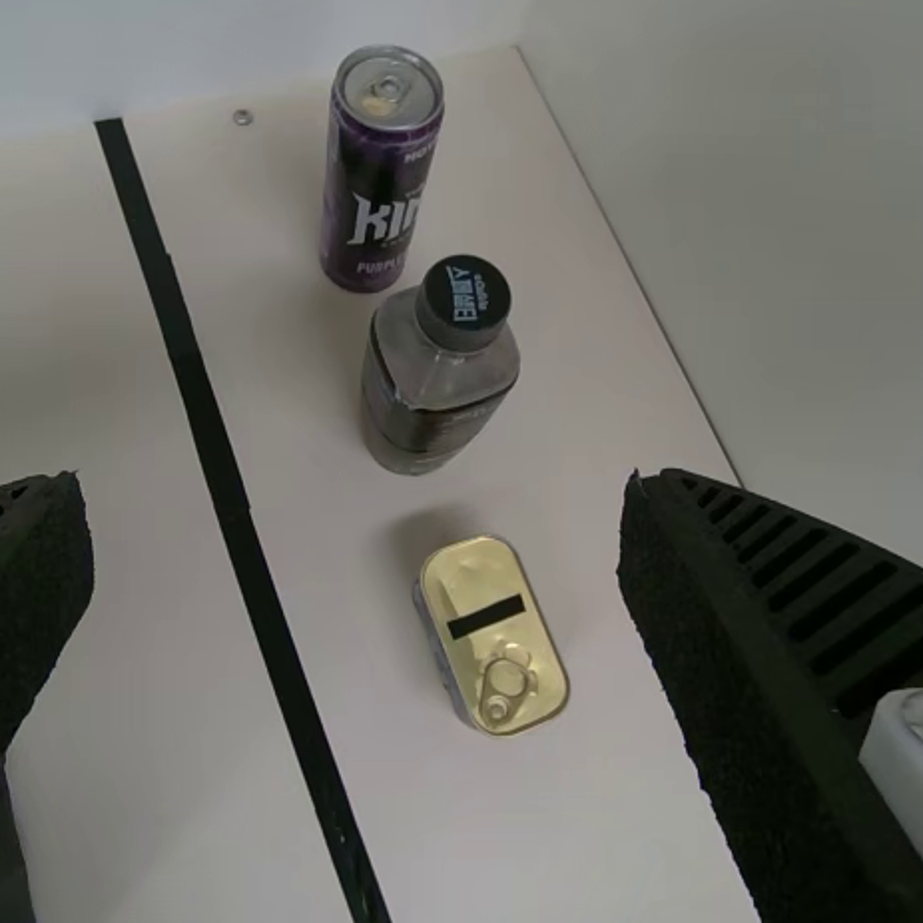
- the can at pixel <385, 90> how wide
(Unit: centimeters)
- Just about 5.3 centimeters.
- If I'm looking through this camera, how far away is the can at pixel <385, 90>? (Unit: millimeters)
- About 385 millimeters from the camera.
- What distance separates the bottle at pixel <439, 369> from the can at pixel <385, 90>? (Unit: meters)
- Looks like 0.146 meters.
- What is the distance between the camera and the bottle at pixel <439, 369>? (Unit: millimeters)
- Somewhere near 357 millimeters.
